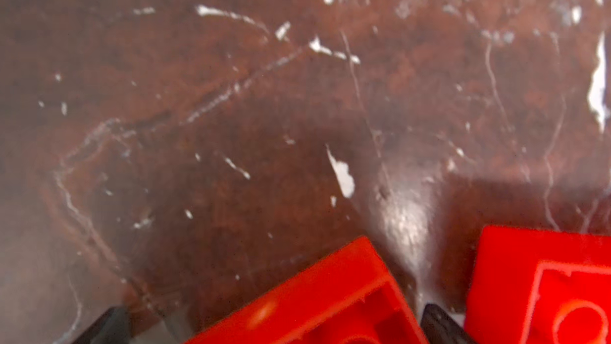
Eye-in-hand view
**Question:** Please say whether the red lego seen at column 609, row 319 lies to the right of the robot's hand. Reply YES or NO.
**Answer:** YES.

